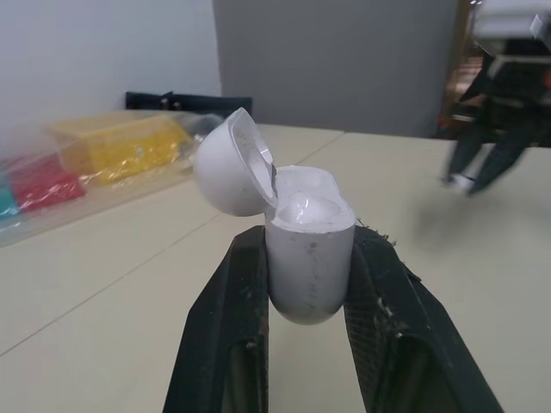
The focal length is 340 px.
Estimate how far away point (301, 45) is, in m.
0.829
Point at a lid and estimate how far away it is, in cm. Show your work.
Pixel: (234, 171)
Edges: (214, 130), (256, 214)
Apparent size = √((256 − 214)² + (214 − 130)²) = 94 px
Physical size ≈ 2.2 cm
Distance = focal length × physical size / apparent size = 340 × 2.2 / 94 = 8.0 cm
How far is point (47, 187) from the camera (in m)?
0.396
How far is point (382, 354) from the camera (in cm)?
6.1
